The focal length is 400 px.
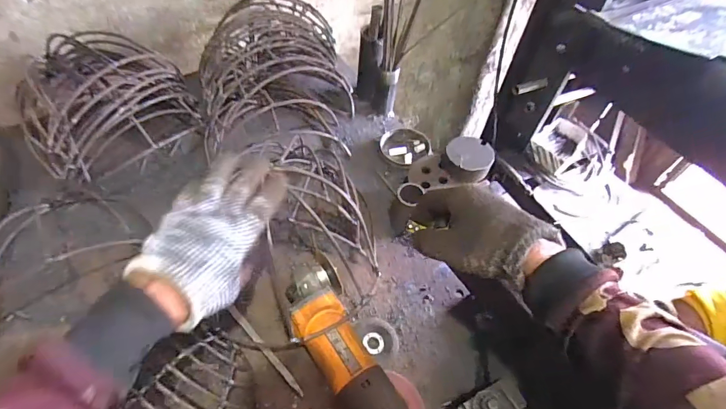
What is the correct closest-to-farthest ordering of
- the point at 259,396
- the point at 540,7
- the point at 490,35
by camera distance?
the point at 259,396 < the point at 540,7 < the point at 490,35

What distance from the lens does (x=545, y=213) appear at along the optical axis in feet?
4.203

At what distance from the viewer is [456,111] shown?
150.0cm

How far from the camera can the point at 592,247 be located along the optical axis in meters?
1.198

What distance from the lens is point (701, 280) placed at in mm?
1115

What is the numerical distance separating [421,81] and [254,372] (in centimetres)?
103.9

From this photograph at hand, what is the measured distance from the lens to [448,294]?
581mm

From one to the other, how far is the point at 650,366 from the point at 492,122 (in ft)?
3.898

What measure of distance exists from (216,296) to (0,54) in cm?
66.3

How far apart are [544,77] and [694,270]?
656mm

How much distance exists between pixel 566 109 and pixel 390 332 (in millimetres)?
1133

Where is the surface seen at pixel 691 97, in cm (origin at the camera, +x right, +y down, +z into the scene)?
(64.1, -21.0, 82.4)

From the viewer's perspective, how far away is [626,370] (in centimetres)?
29.5

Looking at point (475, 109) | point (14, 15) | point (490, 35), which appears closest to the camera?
point (14, 15)

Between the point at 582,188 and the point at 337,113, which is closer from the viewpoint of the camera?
the point at 337,113

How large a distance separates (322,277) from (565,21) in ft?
2.920

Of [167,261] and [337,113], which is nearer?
[167,261]

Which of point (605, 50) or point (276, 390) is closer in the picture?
point (276, 390)

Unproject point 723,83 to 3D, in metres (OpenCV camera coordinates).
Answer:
(0.640, -0.214, 0.753)

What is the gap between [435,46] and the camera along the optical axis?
1.217 m

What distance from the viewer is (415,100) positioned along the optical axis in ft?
4.380

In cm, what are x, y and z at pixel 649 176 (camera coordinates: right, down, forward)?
(123.2, -12.0, 180.3)

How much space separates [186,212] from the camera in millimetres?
371
